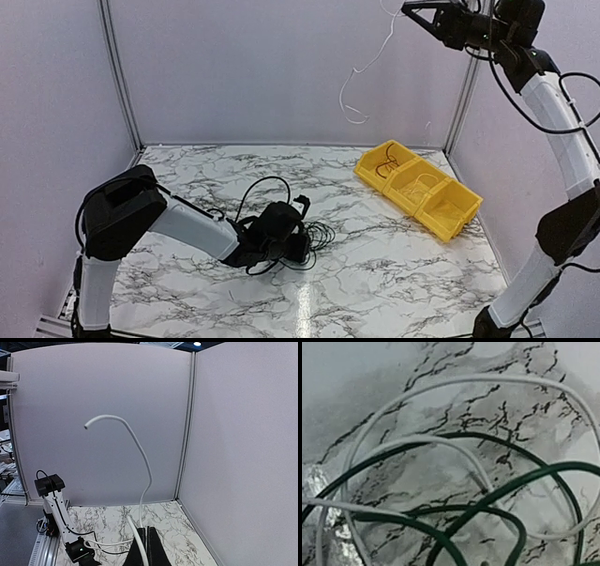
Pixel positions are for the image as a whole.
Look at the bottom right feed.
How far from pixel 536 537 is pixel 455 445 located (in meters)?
0.04

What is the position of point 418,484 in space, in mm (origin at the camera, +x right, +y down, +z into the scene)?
(-10, 10, 120)

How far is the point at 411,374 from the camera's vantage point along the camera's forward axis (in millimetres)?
137

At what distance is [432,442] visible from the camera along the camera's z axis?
127mm

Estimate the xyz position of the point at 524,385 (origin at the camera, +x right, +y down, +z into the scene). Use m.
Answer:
(0.029, -0.027, 0.146)

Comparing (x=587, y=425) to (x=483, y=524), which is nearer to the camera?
(x=483, y=524)

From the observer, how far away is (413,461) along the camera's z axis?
0.12 metres

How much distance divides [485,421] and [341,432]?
0.05 meters

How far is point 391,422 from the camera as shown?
0.13 m

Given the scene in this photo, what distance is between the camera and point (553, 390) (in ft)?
0.49

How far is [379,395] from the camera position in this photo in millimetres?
131

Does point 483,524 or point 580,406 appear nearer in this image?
point 483,524

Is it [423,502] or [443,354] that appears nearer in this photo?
[423,502]

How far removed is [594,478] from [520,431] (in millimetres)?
34

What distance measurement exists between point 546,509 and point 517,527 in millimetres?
13

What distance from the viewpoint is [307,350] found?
13.3 cm

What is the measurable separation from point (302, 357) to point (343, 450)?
0.04m

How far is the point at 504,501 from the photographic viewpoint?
12.4cm

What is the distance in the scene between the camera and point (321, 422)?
122 mm

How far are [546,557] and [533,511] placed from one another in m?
0.02

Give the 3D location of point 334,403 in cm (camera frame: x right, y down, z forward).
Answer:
(-4.1, -1.7, 12.6)
